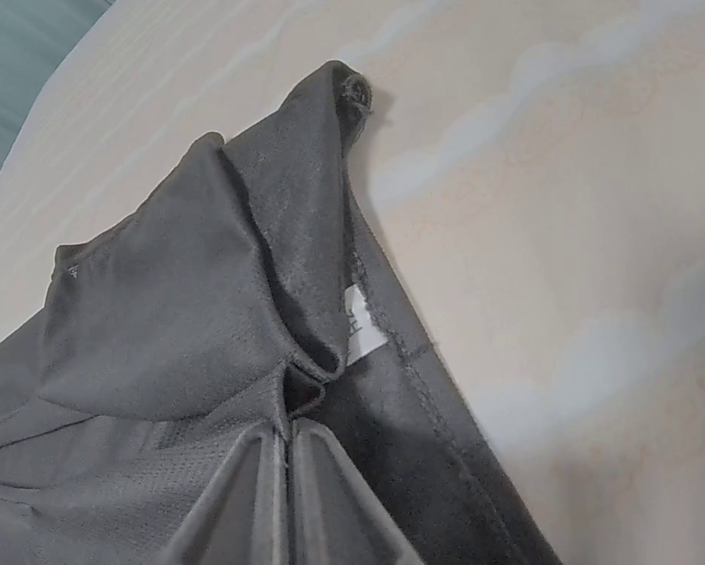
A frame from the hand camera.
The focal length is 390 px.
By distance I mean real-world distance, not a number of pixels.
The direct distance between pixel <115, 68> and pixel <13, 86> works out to 161.5 centimetres.
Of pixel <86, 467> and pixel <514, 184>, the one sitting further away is pixel <86, 467>.
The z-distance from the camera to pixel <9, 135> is 143.9 centimetres.
